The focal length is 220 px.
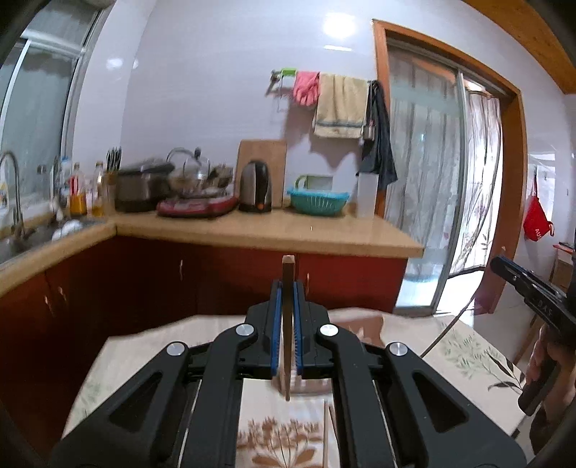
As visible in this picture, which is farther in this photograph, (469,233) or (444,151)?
(469,233)

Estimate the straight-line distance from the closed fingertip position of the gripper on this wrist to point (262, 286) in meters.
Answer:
0.60

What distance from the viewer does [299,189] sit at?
3.311 feet

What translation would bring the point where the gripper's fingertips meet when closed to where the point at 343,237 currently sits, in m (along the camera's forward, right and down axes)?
(0.554, 0.175, -0.018)

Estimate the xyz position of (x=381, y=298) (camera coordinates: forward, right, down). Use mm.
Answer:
(705, 328, 233)

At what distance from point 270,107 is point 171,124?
0.62 meters

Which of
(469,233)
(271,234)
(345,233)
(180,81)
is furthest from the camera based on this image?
(469,233)

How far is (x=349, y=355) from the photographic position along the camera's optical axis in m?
0.06

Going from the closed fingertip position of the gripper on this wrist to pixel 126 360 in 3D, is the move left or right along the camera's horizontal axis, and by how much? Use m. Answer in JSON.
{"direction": "left", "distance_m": 0.351}

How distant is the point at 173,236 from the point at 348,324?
0.60 meters

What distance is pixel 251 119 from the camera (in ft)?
3.60

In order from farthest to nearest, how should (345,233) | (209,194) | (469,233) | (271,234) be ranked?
(469,233)
(209,194)
(345,233)
(271,234)

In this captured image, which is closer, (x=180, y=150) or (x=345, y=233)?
(x=345, y=233)

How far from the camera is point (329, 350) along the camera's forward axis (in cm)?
7.2

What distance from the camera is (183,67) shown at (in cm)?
101.4

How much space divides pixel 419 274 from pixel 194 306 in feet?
4.96

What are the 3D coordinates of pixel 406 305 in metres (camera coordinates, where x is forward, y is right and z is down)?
(1.511, 0.939, 0.578)

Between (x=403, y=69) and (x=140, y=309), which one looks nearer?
(x=140, y=309)

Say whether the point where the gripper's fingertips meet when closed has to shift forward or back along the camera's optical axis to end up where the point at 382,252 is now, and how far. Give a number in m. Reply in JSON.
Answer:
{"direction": "forward", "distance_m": 0.506}

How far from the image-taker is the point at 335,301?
71.5 cm

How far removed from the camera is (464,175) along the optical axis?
3.840ft

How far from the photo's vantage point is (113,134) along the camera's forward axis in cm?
107.2

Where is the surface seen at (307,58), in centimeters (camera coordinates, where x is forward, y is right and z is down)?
(98.1, 11.2, -99.6)

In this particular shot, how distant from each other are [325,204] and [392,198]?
695 millimetres

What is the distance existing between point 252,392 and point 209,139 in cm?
121.2

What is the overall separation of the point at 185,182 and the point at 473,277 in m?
2.25

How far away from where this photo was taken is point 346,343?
0.230 feet
